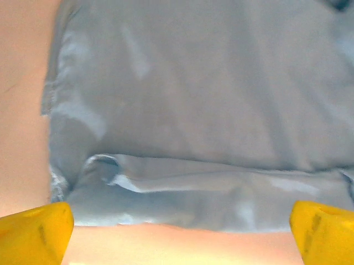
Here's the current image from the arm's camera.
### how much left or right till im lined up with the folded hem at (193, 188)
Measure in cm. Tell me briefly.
1.6cm to the right.

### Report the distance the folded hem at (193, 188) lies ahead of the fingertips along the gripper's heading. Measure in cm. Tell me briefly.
Something like 12.6cm.

